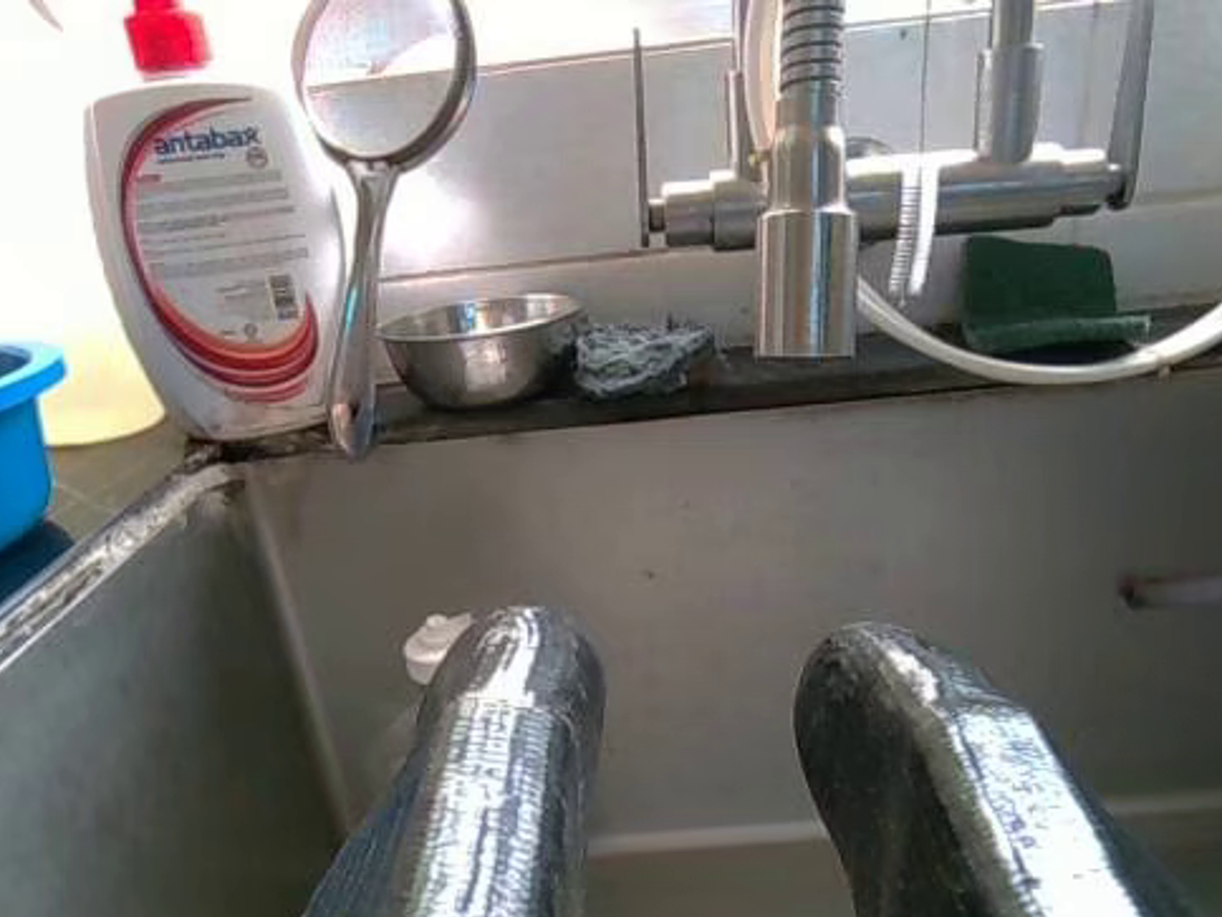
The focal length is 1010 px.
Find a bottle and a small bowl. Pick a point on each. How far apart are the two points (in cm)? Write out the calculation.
Bottle: pixel (210, 178), depth ~ 37.7 cm
Small bowl: pixel (491, 352), depth ~ 40.6 cm
Offset across the image ~ 11.7 cm
Depth offset = 40.6 - 37.7 = 2.9 cm
Straight-line distance = sqrt(offset across the image**2 + depth offset**2) = sqrt(11.7**2 + 2.9**2) = 12.1 cm
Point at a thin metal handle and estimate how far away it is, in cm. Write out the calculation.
Position in the image: (352, 397)
Edges: (349, 455), (371, 171)
Size in the image = sqrt((371 - 349)**2 + (455 - 171)**2) = 285 px
True size ~ 11.5 cm
Distance from the camera = focal length * true size / size in the image = 1010 * 11.5 / 285 = 40.8 cm
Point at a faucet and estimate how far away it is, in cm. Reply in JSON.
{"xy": [821, 200], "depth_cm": 22.4}
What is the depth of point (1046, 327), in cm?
40.5
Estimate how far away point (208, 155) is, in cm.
37.4
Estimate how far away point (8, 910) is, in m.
0.260
